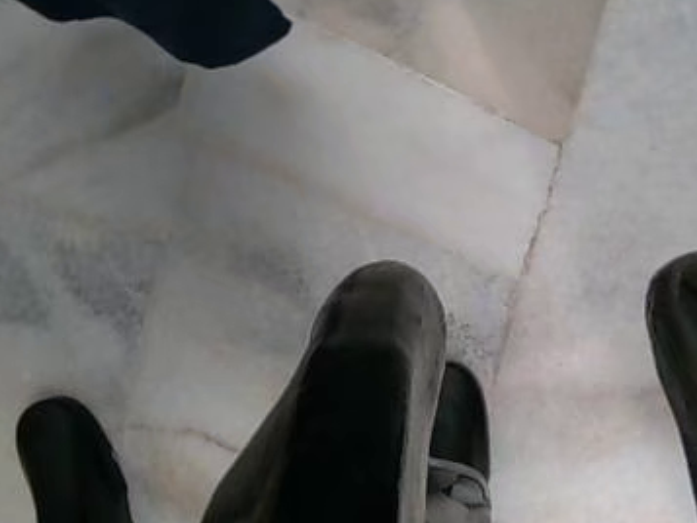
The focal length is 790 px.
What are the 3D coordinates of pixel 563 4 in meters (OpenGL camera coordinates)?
(0.170, 0.202, -0.613)

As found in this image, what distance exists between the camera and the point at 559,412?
23.40 inches

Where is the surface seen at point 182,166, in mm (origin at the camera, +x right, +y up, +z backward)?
(-131, 75, -648)

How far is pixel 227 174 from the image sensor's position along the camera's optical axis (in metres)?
0.642

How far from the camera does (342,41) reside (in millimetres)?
635

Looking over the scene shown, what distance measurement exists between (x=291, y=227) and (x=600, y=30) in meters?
0.288

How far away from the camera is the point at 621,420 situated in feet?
1.928

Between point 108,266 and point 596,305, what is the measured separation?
1.276 ft

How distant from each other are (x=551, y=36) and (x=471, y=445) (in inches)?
12.75

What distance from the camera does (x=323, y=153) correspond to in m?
0.633

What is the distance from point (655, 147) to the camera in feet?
1.958

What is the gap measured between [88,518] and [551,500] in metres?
0.354

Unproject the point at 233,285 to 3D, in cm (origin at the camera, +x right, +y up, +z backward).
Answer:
(-9.0, -2.0, -63.6)

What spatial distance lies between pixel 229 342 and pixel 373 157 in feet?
0.611

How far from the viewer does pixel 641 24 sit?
604mm

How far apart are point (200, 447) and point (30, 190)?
0.819ft

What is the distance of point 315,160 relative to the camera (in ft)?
2.077

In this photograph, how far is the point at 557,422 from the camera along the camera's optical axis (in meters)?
0.594
